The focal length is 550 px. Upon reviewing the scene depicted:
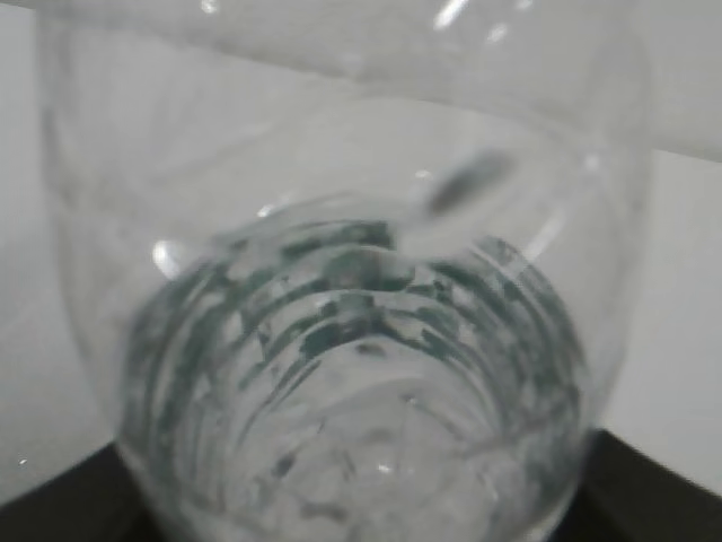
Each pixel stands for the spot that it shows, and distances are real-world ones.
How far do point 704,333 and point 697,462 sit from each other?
8.5 cm

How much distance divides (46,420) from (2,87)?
0.328 metres

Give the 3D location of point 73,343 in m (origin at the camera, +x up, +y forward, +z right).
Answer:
(-0.046, 0.276, -0.143)

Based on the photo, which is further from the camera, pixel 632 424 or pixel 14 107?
pixel 14 107

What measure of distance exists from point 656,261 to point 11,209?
0.403m

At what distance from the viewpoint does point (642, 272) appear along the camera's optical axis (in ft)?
1.116

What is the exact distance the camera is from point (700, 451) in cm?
24.9

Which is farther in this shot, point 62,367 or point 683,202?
point 683,202

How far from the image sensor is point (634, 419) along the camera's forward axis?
260mm

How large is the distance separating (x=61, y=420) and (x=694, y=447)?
280 mm

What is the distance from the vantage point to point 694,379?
28.0cm

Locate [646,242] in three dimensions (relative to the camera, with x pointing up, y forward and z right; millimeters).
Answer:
(5, 364, 185)

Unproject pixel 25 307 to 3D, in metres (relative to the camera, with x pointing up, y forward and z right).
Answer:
(-0.030, 0.291, -0.176)

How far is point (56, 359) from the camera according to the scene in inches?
10.53

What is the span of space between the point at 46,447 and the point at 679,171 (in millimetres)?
453

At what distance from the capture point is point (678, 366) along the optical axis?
0.286 metres

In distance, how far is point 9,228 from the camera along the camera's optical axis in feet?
1.098

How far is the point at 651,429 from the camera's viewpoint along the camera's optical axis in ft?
0.840

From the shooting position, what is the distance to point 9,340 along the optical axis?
0.274 m

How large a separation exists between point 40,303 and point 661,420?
0.315m

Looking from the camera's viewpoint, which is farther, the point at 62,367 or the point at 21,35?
the point at 21,35
